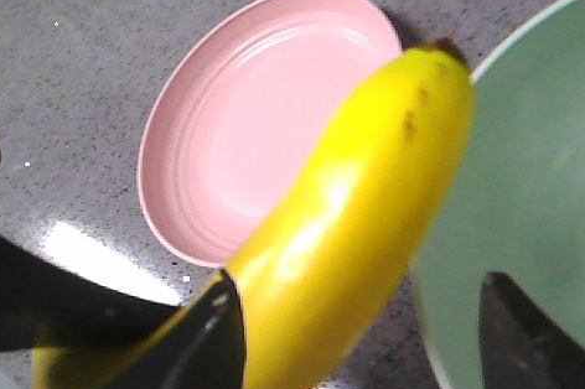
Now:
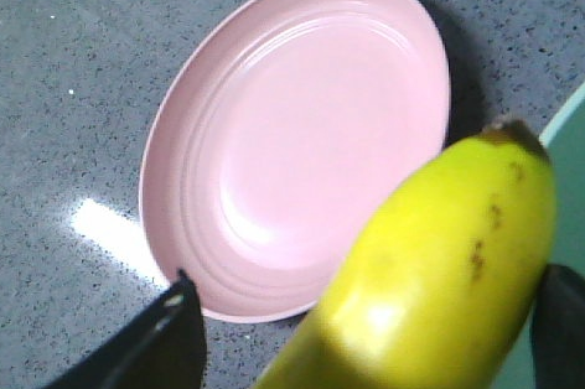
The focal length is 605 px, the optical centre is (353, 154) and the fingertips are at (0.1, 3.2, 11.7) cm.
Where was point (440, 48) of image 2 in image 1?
[398, 48]
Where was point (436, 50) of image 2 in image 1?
[395, 49]
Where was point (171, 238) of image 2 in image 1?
[166, 208]
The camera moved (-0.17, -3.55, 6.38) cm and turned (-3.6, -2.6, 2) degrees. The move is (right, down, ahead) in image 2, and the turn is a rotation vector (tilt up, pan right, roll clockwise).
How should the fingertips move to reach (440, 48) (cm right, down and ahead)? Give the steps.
Same point in image 1: (398, 48)
Lens distortion: small
With the camera's turn undone = (398, 48) rotated by (3.6, 2.6, -2) degrees = (422, 6)
Disparity in y = 6 − 48 = -42 px
Pixels from centre = 6 − 154 = -148 px
Depth = (focal length × move down − pixels from centre × move ahead) / disparity = (605 × (-3.55) − (-148) × 6.38) / (-42) = (-2147.75 − (-944.24)) / (-42) = -1203.51 / (-42) = 28.7 cm
Right of the camera = (x − centre x) × depth / focal length = (440 − 353) × 28.7 / 605 = 4.1 cm
Down from the camera = (y − centre y) × depth / focal length = (48 − 154) × 28.7 / 605 = -5.0 cm
From the fingertips = (right, down, depth) − fingertips = (4.1, -5.0, 28.7) − (0.1, 3.2, 11.7) = (4.0, -8.2, 17.0) cm
Is that point where the fingertips would close? no
